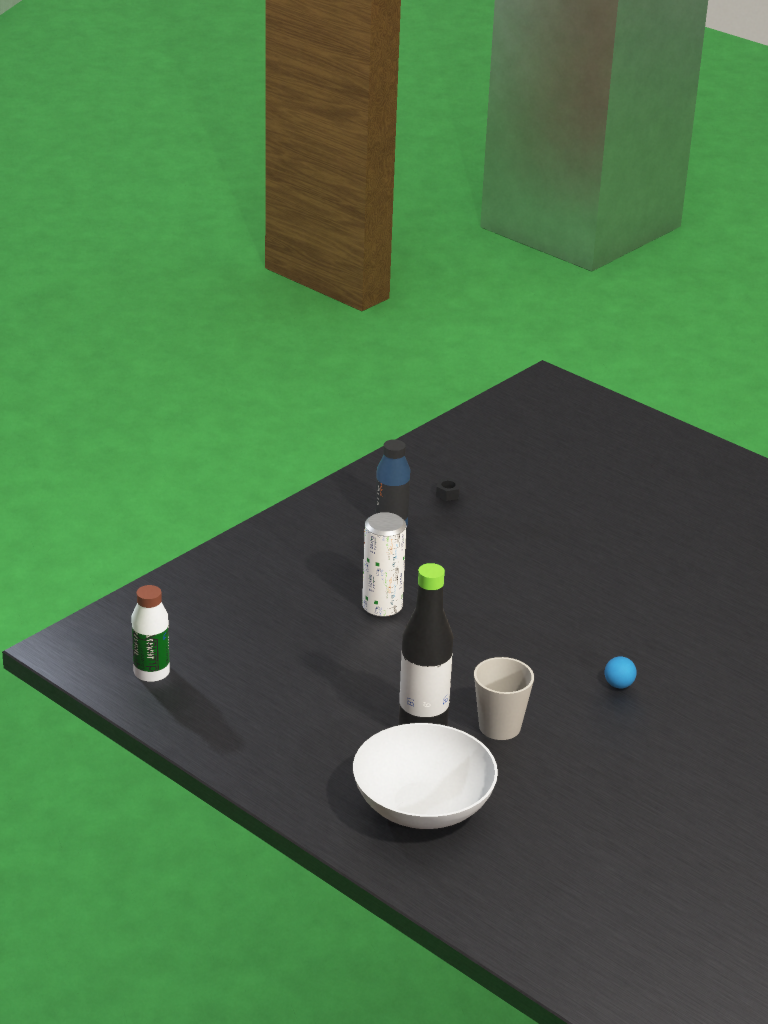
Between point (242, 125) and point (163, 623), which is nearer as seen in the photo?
point (163, 623)

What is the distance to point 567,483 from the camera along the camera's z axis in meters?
2.970

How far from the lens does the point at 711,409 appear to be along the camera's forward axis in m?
5.011

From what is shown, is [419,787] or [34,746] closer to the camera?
[419,787]

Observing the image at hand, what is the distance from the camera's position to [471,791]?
2368 millimetres

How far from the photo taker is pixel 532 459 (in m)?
3.024

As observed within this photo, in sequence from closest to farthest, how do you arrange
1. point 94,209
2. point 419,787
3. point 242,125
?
point 419,787, point 94,209, point 242,125

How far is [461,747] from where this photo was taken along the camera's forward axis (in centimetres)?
239.9

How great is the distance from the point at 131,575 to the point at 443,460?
1470 mm

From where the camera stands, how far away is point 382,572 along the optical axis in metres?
2.632

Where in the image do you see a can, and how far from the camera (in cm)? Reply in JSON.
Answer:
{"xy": [384, 564], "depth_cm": 262.5}

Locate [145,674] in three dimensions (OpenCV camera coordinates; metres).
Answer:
(-0.296, 0.202, 2.538)

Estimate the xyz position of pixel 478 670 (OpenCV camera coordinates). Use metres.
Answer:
(0.114, 0.191, 2.460)

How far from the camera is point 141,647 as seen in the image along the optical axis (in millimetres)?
2517

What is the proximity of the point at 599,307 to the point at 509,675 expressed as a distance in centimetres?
309.3

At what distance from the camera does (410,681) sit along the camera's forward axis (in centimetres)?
241.7

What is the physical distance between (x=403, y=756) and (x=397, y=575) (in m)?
0.314

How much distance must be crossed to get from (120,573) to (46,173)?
212.7cm
